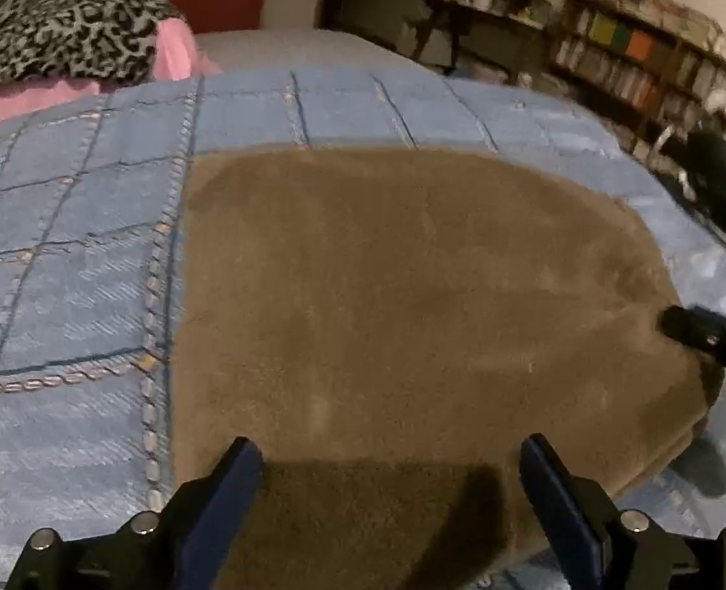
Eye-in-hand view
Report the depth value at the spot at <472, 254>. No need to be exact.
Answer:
19 cm
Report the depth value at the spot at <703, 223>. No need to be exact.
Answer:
101 cm
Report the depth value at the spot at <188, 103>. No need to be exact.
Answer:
43 cm
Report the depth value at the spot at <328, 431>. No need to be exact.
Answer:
13 cm
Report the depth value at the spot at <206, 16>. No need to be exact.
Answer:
243 cm
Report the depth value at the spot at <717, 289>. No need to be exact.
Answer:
35 cm
